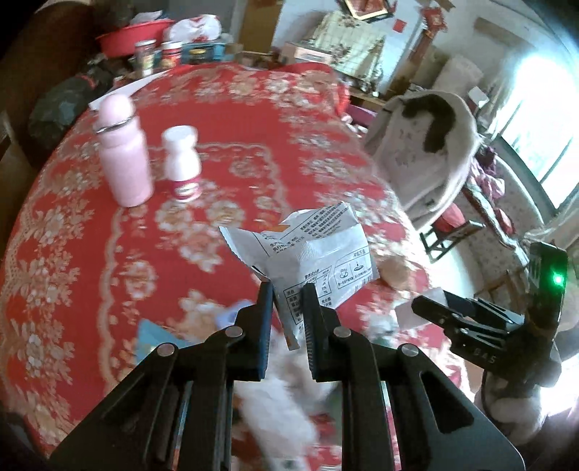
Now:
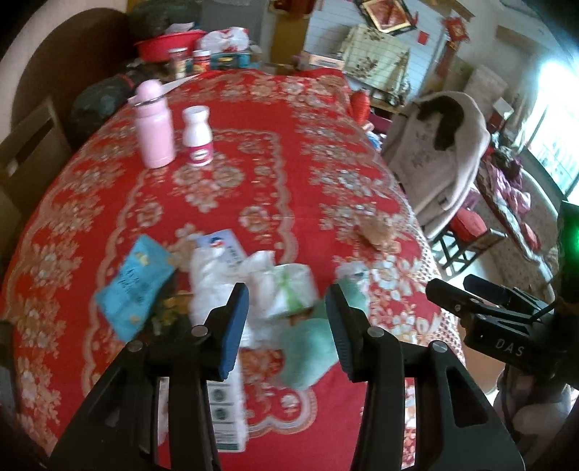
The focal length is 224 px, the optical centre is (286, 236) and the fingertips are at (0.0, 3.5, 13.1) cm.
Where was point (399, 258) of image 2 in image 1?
[413, 293]
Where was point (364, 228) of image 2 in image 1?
[382, 268]
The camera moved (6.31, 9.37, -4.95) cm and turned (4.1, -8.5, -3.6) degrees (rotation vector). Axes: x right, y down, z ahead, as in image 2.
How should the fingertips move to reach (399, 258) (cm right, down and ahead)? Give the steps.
In image 1: (413, 293)
Lens distortion: too large to triangulate
Estimated depth ≈ 32.6 cm
Right of the camera ≈ 18.2 cm
Down from the camera ≈ 3.5 cm
Offset = (right, down, depth) − fingertips = (18.2, 3.5, 32.6) − (0.0, 3.5, 13.1) = (18.2, 0.0, 19.5) cm
Between the fingers? no
